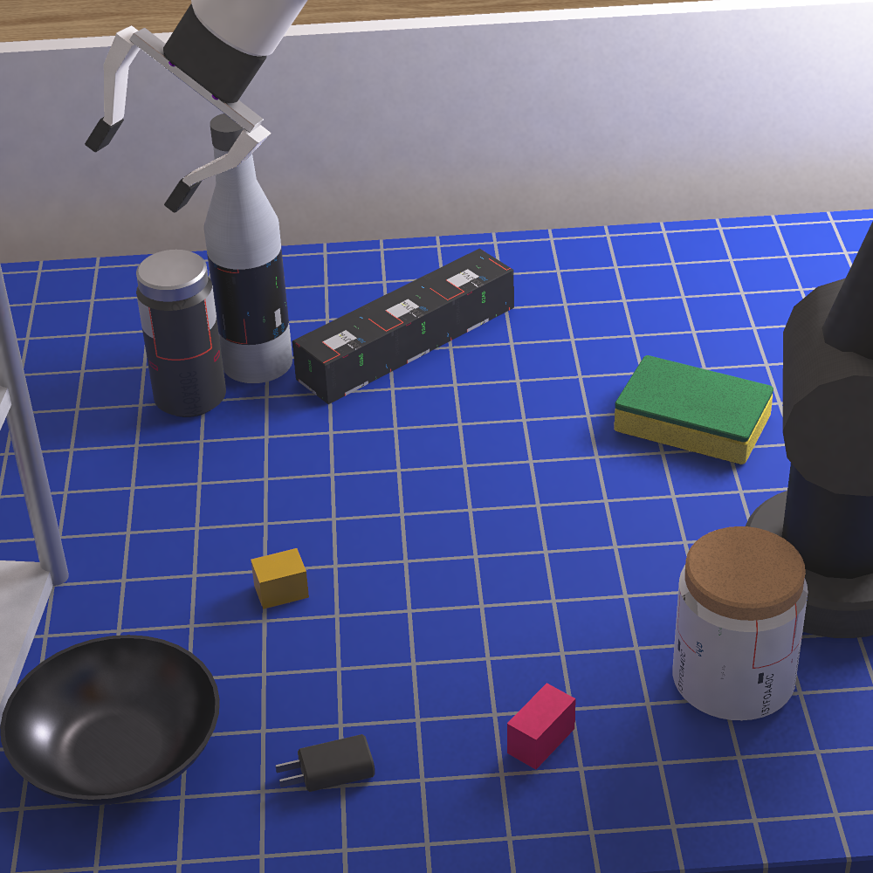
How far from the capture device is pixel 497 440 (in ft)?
4.796

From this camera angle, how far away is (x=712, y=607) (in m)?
1.168

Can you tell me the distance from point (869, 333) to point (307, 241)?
0.743 metres

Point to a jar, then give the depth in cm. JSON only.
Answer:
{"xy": [739, 622], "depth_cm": 116.7}

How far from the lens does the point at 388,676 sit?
4.160ft

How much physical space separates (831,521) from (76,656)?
1.718 ft

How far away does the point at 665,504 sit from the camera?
139.7 centimetres

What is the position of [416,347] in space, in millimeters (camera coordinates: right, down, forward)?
(-17, -75, 1541)

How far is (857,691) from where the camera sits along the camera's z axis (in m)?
1.243

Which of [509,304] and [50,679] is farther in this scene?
[509,304]

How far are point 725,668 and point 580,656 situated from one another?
4.84 inches

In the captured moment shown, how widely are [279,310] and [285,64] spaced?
0.274 m

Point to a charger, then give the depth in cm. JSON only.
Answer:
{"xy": [331, 764], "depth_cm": 118.7}

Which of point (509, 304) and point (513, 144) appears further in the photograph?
point (513, 144)

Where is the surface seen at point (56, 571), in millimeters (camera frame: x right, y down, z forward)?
(-279, 99, 1340)

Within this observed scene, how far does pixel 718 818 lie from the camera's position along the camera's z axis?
1164 mm

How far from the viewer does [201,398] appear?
1481 millimetres

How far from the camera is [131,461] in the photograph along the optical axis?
145.6 centimetres

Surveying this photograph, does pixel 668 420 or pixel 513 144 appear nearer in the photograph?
pixel 668 420
